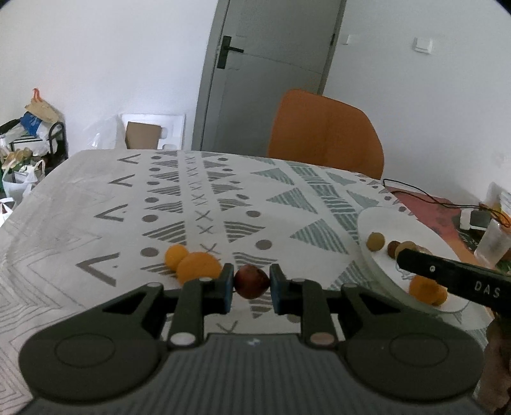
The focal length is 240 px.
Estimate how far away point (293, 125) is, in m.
0.685
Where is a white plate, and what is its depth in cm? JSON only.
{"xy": [400, 226], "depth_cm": 33.1}
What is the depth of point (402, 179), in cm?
96.4
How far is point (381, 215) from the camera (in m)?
0.329
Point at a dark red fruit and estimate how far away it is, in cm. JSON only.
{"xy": [251, 280], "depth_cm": 12.8}
